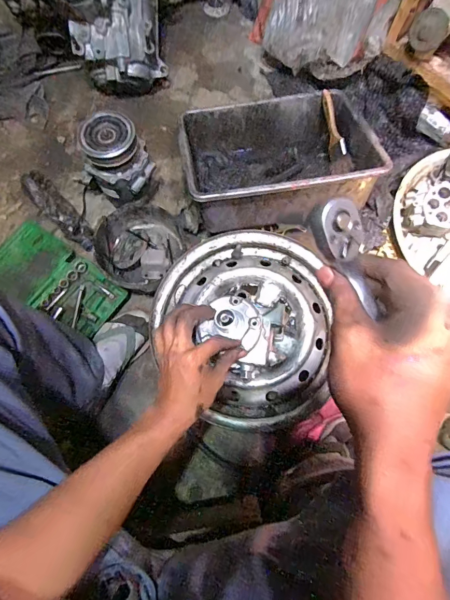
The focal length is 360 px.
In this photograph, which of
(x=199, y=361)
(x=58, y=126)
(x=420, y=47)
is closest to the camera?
(x=199, y=361)

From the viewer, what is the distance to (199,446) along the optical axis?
0.732m

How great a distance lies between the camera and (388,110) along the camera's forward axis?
84.5 cm

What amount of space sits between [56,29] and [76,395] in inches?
35.47

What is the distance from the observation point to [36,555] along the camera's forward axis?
311 millimetres

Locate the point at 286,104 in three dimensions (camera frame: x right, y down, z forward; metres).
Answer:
(0.144, -0.457, 0.842)

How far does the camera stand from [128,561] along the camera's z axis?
39.4 cm

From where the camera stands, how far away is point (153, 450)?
40.7 cm

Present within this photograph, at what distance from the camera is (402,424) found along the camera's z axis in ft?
0.656

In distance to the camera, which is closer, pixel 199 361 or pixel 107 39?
pixel 199 361

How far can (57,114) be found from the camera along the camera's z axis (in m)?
0.936

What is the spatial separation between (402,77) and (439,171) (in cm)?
22.3

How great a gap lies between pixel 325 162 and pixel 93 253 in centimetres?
59.5

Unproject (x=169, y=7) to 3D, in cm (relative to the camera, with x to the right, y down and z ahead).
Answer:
(-15.1, -79.9, 98.2)

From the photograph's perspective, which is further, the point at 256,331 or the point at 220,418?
the point at 220,418

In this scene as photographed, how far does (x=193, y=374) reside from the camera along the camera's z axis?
427mm

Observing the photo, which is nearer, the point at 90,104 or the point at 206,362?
the point at 206,362

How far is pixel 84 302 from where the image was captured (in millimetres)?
779

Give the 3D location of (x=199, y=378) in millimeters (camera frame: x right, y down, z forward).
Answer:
(-30, 94, 429)

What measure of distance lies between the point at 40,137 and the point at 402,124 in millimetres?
881

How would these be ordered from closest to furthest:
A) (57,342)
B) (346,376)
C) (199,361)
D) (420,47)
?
1. (346,376)
2. (199,361)
3. (57,342)
4. (420,47)

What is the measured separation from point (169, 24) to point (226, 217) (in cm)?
69.3

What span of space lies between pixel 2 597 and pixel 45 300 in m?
0.582
